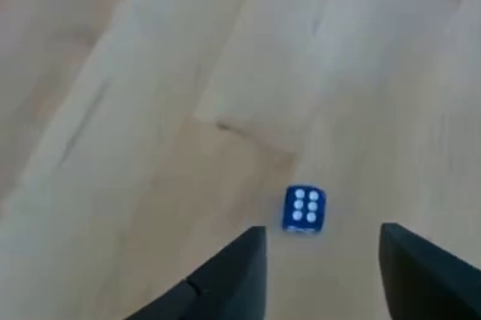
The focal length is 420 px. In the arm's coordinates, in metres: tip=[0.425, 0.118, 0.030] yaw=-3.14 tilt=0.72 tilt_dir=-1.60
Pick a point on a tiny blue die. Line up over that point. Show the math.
Tiny blue die: at (303, 203)
Going straight down, the gripper lands at: (319, 268)
Gap right in the image ≈ -0.006 m
Gap up in the image ≈ 0.019 m
Image right, in the arm's axes = (cos(yaw), sin(yaw)) = (cos(-3.14), sin(-3.14)) = (-1.000, -0.002)
Image up, in the arm's axes = (-sin(yaw), cos(yaw)) = (0.002, -1.000)
Move = gap right * image right + gap up * image up = -0.006 * (-1.000, -0.002) + 0.019 * (0.002, -1.000) = (0.006, -0.019) m
Target = tip + move = (0.425, 0.118) + (0.006, -0.019) = (0.431, 0.099) m
Length of the move = sqrt(0.006^2 + (-0.019)^2) = 0.01992 m
Lined up before moving (within 0.02 m)? 0.01992 < 0.02, so yes
